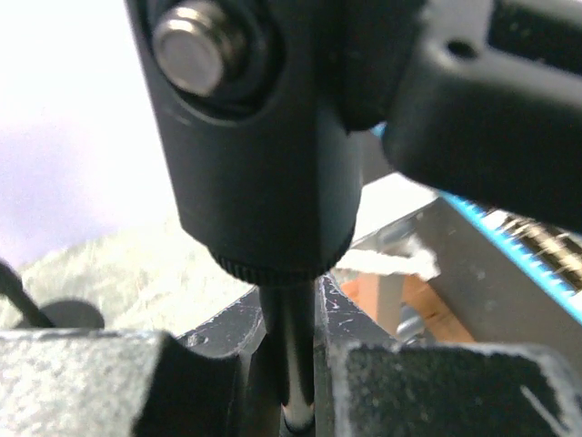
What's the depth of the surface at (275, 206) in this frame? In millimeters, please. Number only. 65
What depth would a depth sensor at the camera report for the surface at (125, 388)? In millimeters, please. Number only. 33
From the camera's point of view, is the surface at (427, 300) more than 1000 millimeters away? No
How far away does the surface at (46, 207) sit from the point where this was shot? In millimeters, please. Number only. 581
